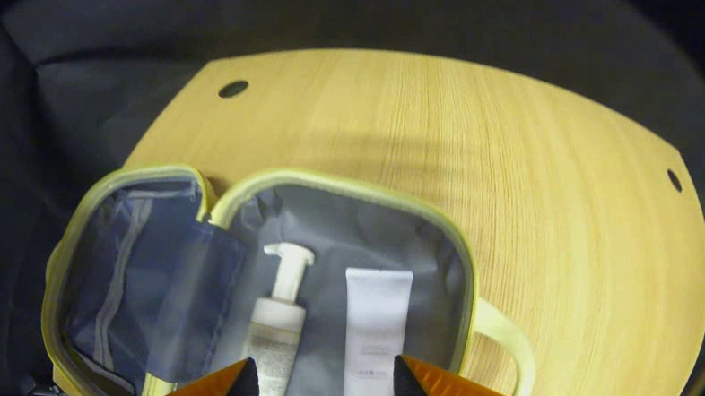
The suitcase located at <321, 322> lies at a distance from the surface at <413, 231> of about 11.5 cm.
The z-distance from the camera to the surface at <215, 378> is 9.7 cm.
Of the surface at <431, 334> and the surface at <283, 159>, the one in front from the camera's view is the surface at <431, 334>.
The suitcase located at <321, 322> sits 21.8 cm from the camera.
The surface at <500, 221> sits 27.9 cm from the camera.
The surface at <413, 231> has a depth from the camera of 22.4 cm.
